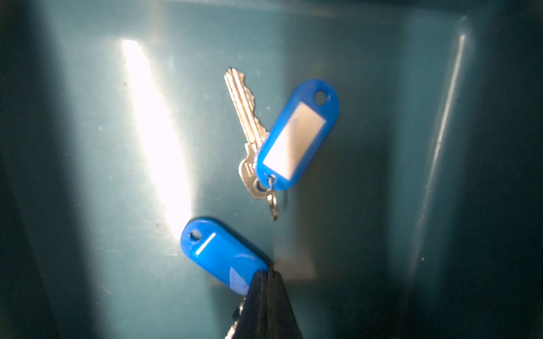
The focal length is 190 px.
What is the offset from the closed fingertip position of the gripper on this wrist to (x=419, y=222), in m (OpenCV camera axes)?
(0.081, -0.025, 0.006)

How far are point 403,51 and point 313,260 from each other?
0.323ft

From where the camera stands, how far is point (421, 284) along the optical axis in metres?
0.104

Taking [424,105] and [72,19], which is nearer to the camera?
[72,19]

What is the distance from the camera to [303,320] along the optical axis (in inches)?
4.23

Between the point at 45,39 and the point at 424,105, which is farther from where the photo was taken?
the point at 424,105

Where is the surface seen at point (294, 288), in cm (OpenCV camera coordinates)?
(1.6, 5.8, 10.2)

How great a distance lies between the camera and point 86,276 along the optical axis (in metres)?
0.086

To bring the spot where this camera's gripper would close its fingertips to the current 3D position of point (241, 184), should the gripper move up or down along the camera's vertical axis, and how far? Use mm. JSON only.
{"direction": "up", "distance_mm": 45}

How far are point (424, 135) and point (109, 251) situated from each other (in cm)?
15.4

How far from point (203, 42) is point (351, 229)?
10.3cm

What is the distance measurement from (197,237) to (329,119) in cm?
7.7

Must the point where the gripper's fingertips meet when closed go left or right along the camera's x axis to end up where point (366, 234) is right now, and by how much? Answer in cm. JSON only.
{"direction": "right", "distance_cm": 5.2}

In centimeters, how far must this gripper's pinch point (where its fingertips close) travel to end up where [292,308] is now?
2.6

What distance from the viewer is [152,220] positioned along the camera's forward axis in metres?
0.085

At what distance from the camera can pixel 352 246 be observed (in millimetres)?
100

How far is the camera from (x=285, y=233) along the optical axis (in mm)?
94

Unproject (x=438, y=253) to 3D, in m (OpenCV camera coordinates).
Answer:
(0.088, 0.039, 0.096)

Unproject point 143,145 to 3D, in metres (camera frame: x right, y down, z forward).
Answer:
(-0.050, -0.010, 0.078)

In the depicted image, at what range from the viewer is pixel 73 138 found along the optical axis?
0.073 meters

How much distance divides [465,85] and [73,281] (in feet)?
0.631

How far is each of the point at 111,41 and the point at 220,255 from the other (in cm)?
9.0

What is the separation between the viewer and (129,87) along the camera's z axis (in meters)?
0.073

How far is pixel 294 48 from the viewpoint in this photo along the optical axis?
0.249 feet
